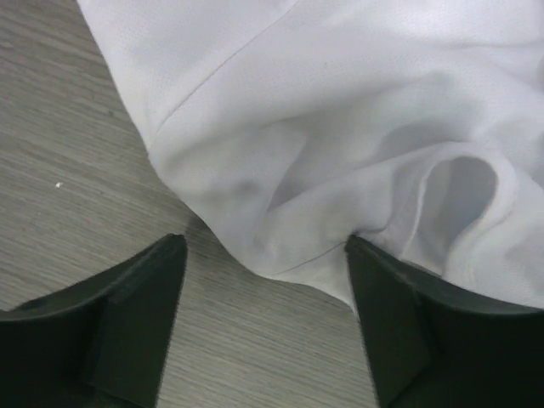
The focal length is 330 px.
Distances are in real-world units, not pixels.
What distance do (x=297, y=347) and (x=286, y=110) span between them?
11.6 centimetres

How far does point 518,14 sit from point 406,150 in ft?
0.215

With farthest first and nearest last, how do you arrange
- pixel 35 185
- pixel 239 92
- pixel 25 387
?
pixel 35 185 > pixel 239 92 > pixel 25 387

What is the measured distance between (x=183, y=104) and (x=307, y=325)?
4.61 inches

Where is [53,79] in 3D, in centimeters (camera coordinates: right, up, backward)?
(-9.6, 5.5, -14.4)

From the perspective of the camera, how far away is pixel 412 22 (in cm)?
12.3

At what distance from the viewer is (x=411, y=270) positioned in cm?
10.3

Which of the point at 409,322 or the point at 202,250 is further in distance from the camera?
the point at 202,250

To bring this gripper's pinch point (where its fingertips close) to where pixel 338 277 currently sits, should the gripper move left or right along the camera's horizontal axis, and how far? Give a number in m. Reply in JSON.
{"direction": "right", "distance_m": 0.033}

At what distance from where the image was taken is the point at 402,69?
0.122m

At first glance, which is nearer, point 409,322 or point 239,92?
point 409,322

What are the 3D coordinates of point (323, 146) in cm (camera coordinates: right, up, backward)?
(2.0, 2.4, -13.5)

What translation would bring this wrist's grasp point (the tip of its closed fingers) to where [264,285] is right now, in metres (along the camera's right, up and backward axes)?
(-0.001, -0.020, -0.012)

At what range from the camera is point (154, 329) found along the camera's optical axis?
0.111 metres

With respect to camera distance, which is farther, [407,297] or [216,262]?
[216,262]

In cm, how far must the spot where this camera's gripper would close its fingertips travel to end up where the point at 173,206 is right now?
4.6

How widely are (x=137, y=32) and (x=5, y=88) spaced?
71 mm

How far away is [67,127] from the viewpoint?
14.8cm

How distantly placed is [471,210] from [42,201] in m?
0.191

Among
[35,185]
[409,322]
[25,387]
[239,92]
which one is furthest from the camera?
[35,185]

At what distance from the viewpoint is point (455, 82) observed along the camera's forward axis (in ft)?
0.403

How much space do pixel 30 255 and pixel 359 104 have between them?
17.1cm

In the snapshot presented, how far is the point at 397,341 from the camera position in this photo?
93 mm

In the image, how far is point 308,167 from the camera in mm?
138

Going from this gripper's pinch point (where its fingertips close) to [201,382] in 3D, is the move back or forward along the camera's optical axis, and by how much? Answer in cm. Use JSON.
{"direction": "forward", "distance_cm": 2.9}

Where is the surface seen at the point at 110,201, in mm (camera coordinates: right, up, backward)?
(-76, 2, -156)

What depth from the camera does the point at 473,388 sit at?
2.50 inches
